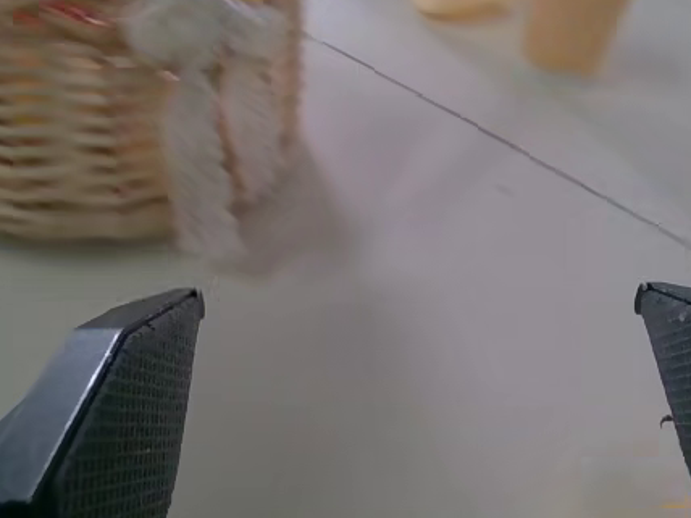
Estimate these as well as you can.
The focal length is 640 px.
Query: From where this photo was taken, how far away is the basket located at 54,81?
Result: 20.5 centimetres from the camera.
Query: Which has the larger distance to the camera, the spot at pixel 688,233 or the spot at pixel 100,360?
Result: Farther: the spot at pixel 688,233
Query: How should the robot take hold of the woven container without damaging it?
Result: Grip it gently by its rim so the weave isn't crushed and nothing spills out.
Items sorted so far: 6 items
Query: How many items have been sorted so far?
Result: So far, 6 items have been sorted.
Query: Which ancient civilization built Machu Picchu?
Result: The Inca
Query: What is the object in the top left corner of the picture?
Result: A woven basket with a pale ribbon
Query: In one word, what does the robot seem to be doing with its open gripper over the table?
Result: Reaching
